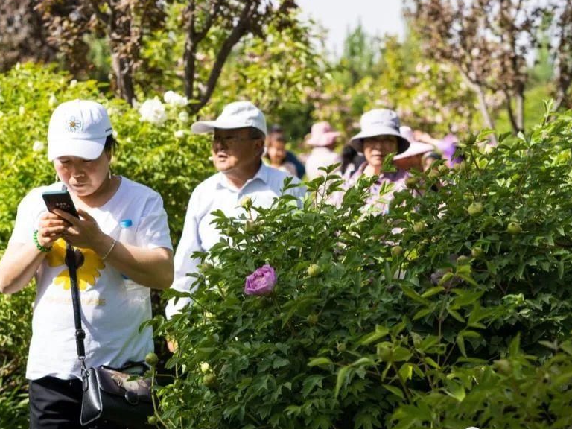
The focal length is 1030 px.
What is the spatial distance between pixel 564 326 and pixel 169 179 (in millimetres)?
3908

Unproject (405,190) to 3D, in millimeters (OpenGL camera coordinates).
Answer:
(320, 65, -2768)

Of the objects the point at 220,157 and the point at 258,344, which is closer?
the point at 258,344

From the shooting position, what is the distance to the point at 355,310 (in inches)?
97.2

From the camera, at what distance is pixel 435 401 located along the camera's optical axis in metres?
1.92

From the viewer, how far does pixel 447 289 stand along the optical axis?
2.38 m

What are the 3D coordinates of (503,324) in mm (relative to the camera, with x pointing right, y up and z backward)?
(514, -260, -2459)

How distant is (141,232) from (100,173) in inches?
10.1

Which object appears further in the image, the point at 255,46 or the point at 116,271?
the point at 255,46

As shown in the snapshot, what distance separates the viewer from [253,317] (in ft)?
8.52

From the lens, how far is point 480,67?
34.3ft

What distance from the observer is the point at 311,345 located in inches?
97.9

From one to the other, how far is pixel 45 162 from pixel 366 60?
65.2 meters

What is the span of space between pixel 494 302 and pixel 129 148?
3.90 m

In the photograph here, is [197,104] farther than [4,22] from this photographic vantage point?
No

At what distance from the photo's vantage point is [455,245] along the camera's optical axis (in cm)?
257

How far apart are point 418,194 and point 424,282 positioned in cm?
35

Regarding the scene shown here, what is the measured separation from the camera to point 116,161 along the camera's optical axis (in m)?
5.93

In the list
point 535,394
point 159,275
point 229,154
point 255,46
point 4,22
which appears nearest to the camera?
point 535,394

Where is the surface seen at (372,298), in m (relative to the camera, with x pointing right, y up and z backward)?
(0.21, -0.20, -2.49)

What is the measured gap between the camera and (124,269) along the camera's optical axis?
3511 mm

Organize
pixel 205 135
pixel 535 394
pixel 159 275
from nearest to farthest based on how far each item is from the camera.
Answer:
pixel 535 394
pixel 159 275
pixel 205 135

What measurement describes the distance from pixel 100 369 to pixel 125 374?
0.31 ft
